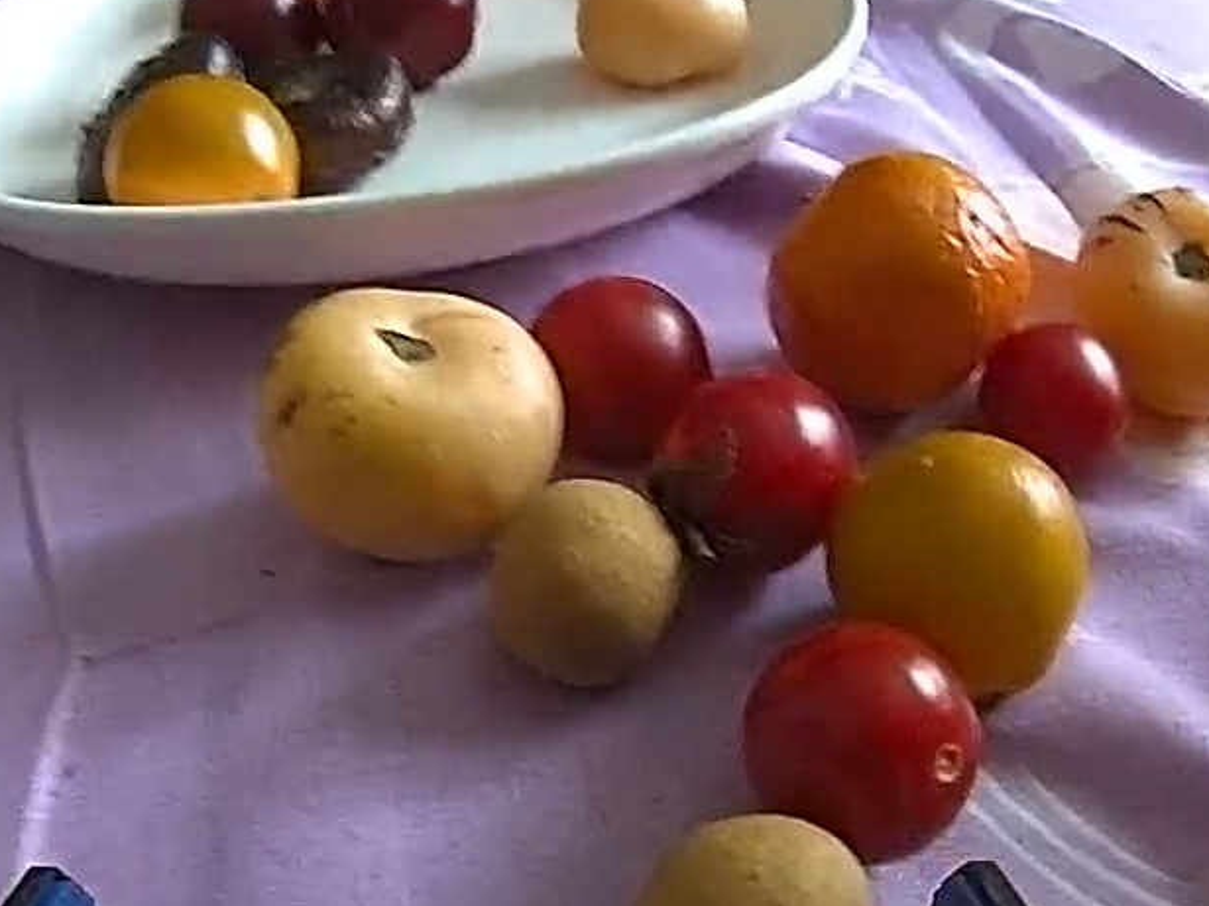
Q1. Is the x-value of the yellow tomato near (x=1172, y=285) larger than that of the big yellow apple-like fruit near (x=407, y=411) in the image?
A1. yes

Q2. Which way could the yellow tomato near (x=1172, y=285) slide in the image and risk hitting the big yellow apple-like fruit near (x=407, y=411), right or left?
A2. left

